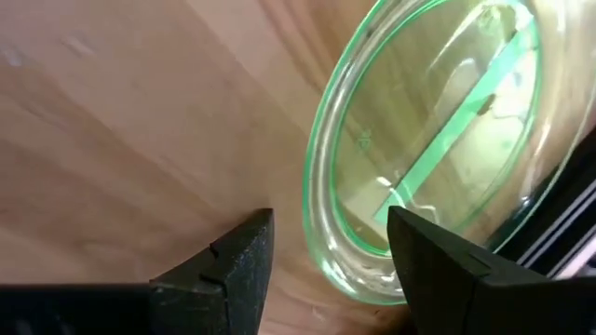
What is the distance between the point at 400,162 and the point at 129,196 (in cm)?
9.6

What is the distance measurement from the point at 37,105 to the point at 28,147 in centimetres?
1.0

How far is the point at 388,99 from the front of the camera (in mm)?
107

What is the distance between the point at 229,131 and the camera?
9.0 centimetres

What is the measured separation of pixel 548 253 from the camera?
0.18m

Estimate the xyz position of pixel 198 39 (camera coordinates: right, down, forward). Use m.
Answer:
(-0.027, -0.033, 0.077)

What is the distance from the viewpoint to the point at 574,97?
6.31 inches

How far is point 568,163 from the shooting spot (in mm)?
182

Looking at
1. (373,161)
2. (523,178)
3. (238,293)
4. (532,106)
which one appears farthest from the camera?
(523,178)

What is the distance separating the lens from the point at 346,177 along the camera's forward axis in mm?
113

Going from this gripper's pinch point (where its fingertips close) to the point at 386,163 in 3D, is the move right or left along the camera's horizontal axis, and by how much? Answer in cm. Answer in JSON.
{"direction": "right", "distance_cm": 2.1}

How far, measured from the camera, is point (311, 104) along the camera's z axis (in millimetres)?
97

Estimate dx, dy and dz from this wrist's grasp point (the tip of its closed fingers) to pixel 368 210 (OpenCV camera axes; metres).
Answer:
(0.015, -0.002, 0.015)

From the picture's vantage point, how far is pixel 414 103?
0.11 metres

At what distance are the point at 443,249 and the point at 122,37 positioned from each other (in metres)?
0.09

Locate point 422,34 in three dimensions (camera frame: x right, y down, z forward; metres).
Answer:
(0.039, -0.045, 0.102)

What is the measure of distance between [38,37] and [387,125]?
0.10 m

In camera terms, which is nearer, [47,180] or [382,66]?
[47,180]

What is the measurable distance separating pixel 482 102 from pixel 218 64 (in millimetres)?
111

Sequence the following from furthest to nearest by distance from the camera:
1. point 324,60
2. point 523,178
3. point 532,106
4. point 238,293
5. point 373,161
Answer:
1. point 523,178
2. point 532,106
3. point 373,161
4. point 324,60
5. point 238,293

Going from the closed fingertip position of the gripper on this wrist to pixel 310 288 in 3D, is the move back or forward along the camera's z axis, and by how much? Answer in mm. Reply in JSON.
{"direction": "forward", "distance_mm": 20}

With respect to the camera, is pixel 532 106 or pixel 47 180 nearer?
pixel 47 180

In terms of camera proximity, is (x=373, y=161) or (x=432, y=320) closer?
(x=432, y=320)

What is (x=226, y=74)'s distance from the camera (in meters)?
0.08

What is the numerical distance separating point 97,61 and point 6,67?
16 millimetres

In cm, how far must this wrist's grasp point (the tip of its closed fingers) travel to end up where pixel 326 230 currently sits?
1.2

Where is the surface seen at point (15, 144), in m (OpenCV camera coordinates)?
(-0.067, -0.006, 0.069)
